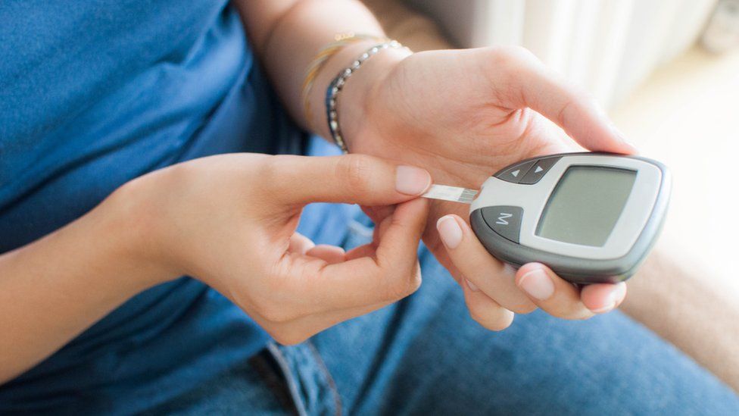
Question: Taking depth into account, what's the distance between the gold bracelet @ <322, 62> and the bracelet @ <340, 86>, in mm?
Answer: ~21 mm

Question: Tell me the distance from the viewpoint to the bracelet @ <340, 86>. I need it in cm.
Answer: The camera is 40.6 cm from the bracelet @ <340, 86>.

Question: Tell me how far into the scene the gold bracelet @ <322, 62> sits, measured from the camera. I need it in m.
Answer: It's 0.419 m away.

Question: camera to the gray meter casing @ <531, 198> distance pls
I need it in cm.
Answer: The gray meter casing @ <531, 198> sits about 33.1 cm away.

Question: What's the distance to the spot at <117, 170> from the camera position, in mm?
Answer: The spot at <117, 170> sits about 382 mm away.

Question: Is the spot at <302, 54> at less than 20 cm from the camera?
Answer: No.

